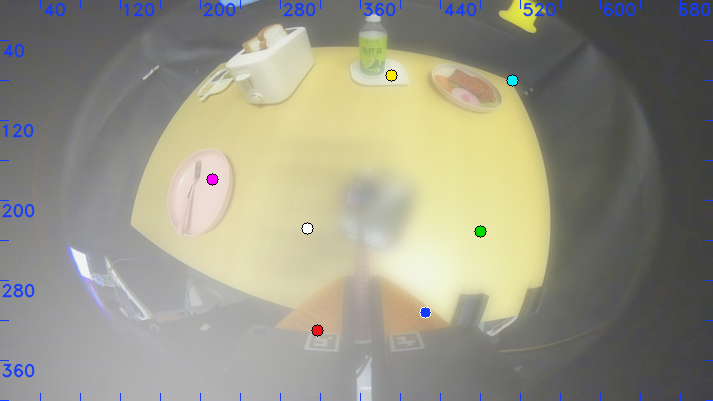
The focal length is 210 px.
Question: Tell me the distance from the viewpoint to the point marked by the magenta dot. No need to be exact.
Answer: 379 millimetres

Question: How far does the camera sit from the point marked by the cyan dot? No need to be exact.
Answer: 547 millimetres

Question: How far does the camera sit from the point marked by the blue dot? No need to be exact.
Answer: 89 millimetres

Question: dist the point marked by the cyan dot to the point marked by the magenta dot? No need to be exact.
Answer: 1162 millimetres

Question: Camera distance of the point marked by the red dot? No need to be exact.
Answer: 77 millimetres

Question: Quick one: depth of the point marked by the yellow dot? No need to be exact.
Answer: 434 millimetres

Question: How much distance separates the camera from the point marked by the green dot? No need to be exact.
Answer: 315 millimetres

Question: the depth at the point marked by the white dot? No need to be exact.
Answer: 342 millimetres

